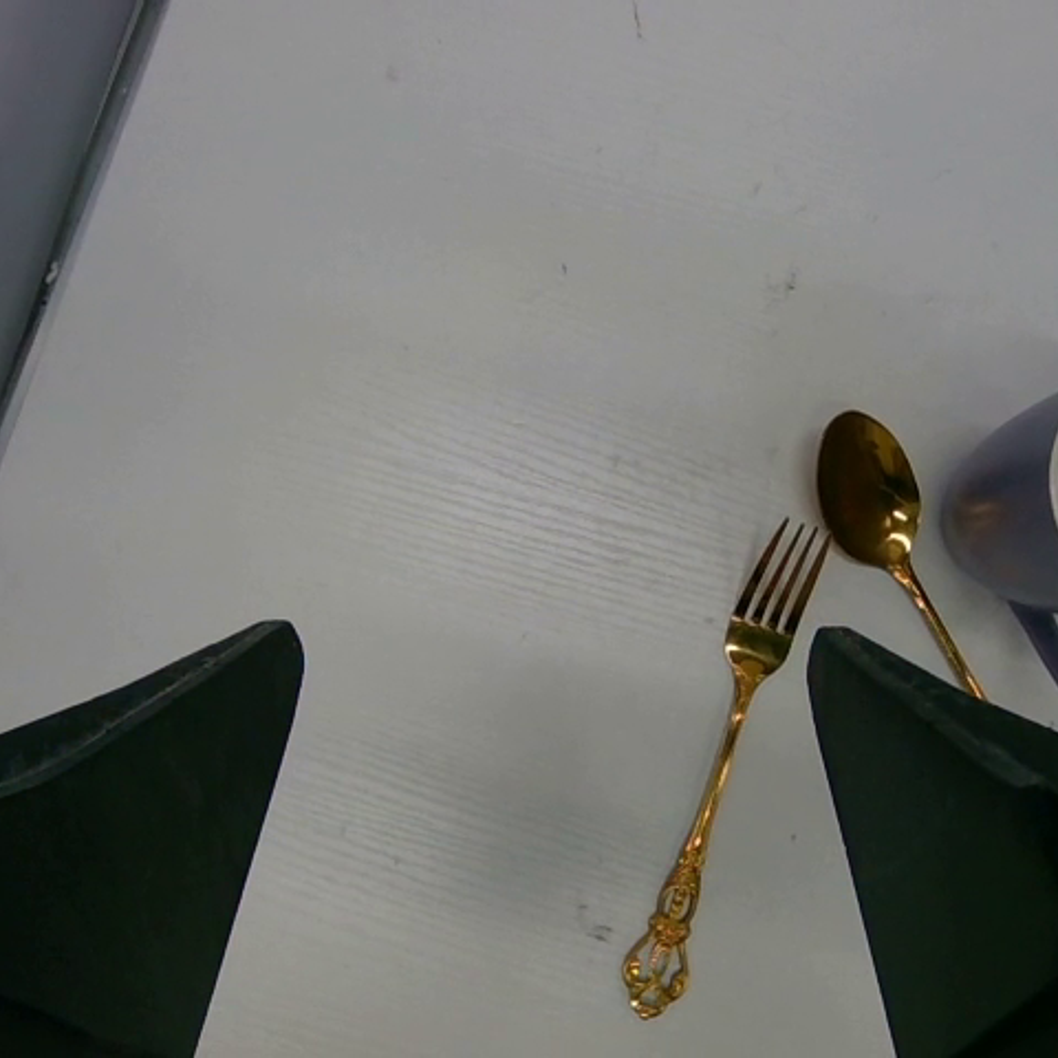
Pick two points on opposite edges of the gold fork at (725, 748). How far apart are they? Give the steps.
True size ≈ 20.4 cm
Edge pixels: (639, 1014), (798, 526)
Apparent size = √((798 − 639)² + (1014 − 526)²) = 513 px
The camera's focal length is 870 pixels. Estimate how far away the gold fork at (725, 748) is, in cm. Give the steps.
Distance = focal length × true size / apparent size = 870 × 20.4 / 513 = 34.6 cm
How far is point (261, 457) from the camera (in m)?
0.35
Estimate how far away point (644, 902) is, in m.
0.34
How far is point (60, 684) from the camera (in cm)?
33.9
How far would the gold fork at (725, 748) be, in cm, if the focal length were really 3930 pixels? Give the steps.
Distance = focal length × true size / apparent size = 3930 × 20.4 / 513 = 156.3 cm
